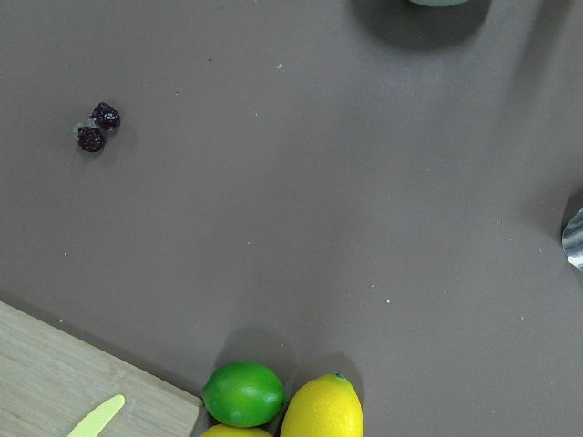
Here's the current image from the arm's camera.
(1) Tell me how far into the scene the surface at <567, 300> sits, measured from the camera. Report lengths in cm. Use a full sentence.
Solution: From the lens, the surface at <567, 300> is about 37.5 centimeters away.
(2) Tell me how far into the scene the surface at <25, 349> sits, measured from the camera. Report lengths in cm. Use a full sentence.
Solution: From the lens, the surface at <25, 349> is about 41.0 centimeters away.
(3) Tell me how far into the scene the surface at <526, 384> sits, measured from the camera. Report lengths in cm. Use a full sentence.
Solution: From the lens, the surface at <526, 384> is about 37.5 centimeters away.
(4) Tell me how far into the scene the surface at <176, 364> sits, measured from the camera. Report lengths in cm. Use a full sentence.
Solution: From the lens, the surface at <176, 364> is about 40.8 centimeters away.
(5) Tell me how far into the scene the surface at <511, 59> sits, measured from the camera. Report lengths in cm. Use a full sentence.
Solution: From the lens, the surface at <511, 59> is about 39.0 centimeters away.
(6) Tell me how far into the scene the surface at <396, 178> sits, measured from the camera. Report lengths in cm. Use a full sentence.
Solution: From the lens, the surface at <396, 178> is about 39.5 centimeters away.
